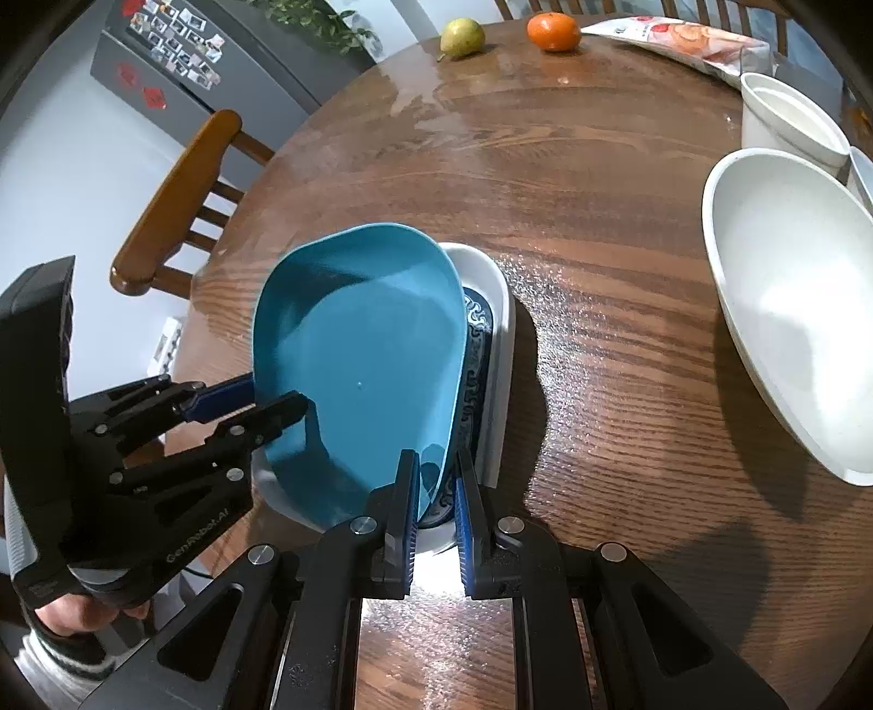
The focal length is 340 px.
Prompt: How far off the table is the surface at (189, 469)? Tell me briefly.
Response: Its height is 0.086m.

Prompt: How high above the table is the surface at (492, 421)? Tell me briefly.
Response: Its height is 0.016m.

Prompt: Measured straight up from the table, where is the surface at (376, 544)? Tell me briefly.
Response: Its height is 0.075m.

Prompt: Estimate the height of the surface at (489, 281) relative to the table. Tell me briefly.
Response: It's 0.027m up.

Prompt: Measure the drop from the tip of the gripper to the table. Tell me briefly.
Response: The tips are 0.024m up.

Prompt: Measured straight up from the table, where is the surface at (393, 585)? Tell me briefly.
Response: Its height is 0.080m.

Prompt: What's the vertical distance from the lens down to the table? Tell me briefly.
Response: It's 0.146m up.

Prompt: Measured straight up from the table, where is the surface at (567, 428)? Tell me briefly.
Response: It's 0.000m up.

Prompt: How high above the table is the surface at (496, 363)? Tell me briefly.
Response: It's 0.021m up.

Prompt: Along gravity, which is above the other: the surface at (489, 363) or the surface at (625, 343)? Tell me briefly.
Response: It's the surface at (489, 363).

